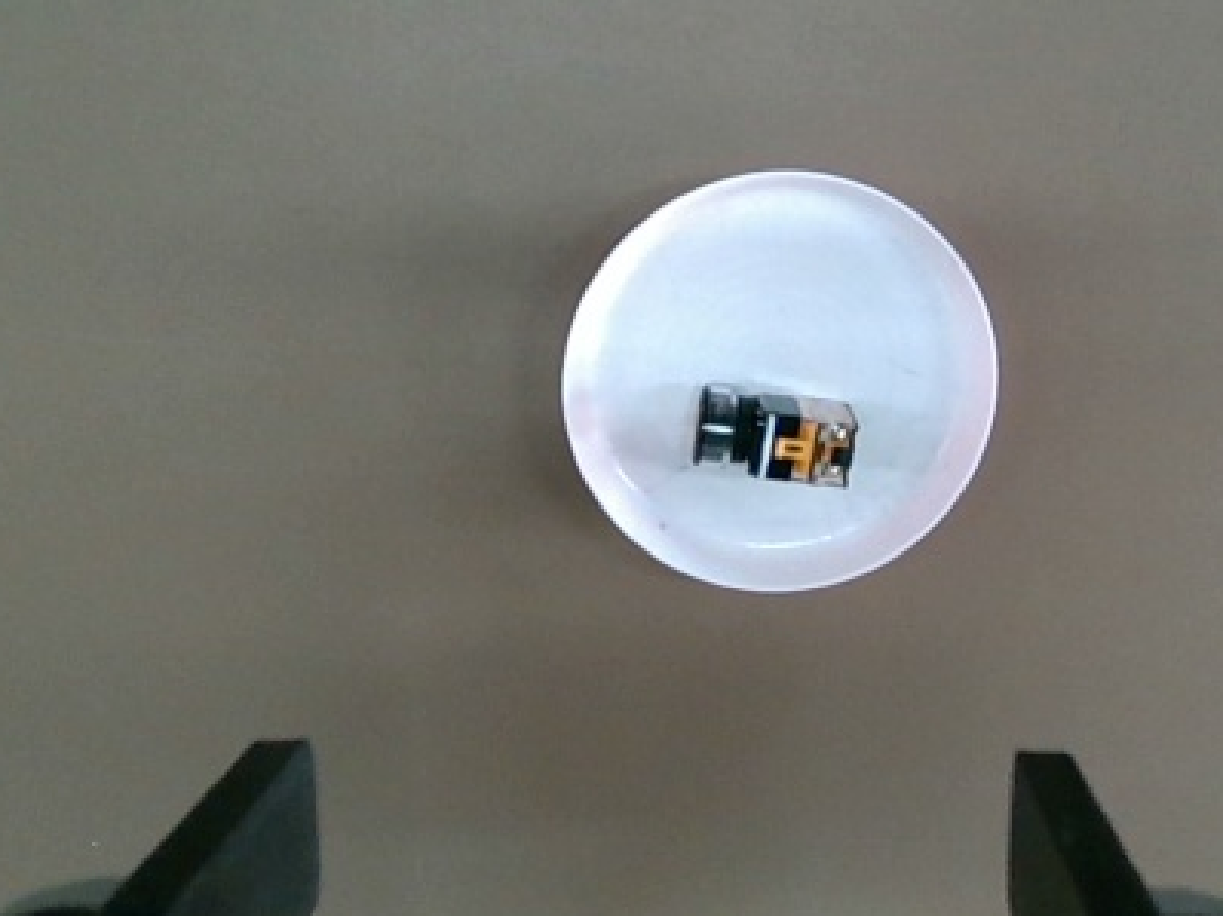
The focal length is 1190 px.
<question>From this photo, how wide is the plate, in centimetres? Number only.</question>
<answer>18.6</answer>
